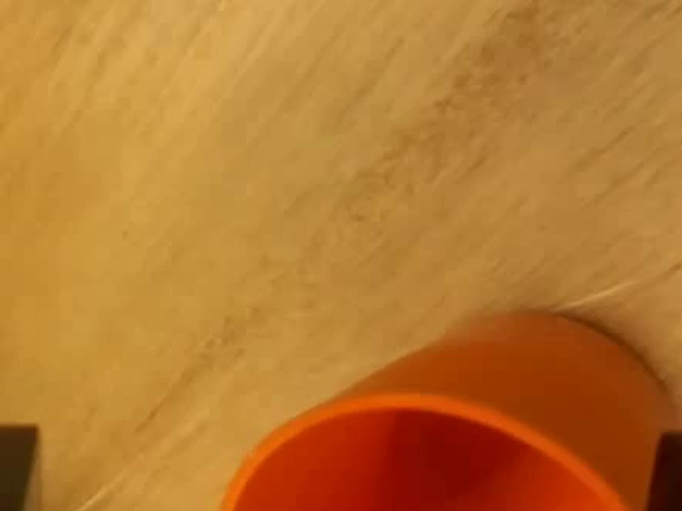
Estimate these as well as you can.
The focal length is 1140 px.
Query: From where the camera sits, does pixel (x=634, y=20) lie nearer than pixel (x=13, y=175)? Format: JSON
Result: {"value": true}
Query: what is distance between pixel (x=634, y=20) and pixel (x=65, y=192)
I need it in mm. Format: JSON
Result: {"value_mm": 138}
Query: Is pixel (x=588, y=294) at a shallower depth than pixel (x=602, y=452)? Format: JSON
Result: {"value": false}
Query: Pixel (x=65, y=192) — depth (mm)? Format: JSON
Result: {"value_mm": 288}
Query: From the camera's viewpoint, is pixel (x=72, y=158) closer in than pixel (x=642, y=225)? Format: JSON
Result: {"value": false}
